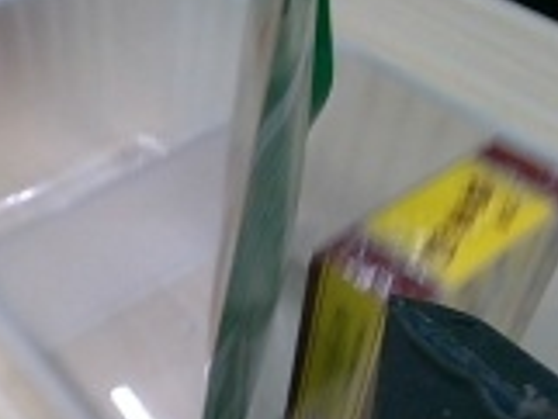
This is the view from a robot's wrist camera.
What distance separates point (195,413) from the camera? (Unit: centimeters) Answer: 26.2 cm.
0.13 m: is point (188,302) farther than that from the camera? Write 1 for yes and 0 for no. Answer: 1
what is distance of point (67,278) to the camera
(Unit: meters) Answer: 0.260 m.
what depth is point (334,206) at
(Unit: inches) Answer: 11.9 in.
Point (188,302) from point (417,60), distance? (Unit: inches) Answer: 8.7 in.
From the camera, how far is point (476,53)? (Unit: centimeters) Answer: 46.4 cm.
